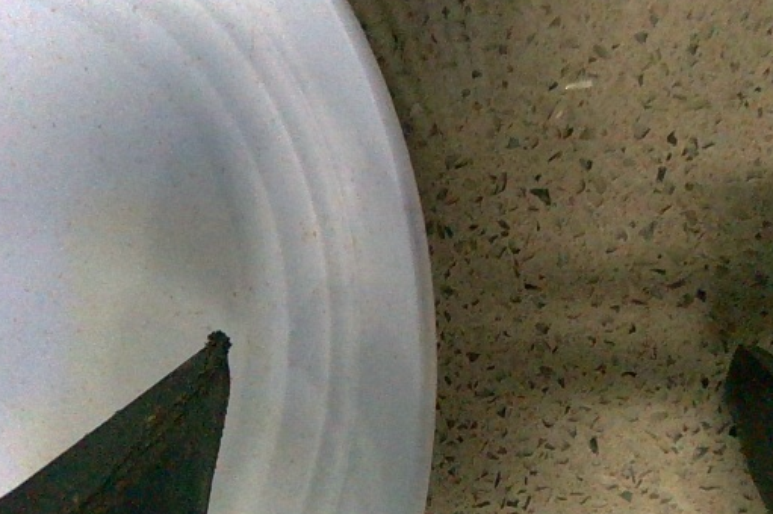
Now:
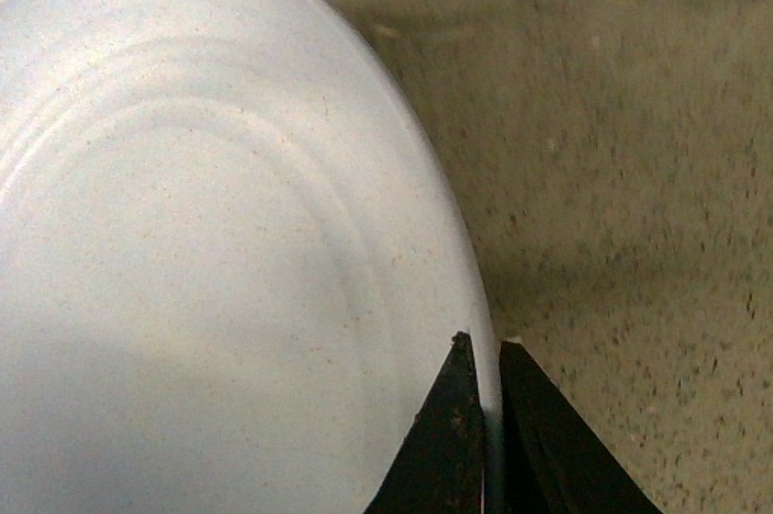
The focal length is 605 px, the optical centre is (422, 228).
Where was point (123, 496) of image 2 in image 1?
out of view
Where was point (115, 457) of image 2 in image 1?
out of view
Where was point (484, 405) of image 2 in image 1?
on the gripper
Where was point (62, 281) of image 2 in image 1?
out of view
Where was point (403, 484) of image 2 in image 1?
on the gripper
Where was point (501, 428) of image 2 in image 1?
on the gripper
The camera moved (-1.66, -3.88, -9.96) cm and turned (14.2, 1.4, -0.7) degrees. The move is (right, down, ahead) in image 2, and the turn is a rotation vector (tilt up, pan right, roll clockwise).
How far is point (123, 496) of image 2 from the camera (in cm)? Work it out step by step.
Match in image 1: out of view, so can't triangulate
Estimated depth ≈ 14.2 cm
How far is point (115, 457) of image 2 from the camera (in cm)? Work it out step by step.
Match in image 1: out of view, so can't triangulate
Estimated depth ≈ 14.6 cm
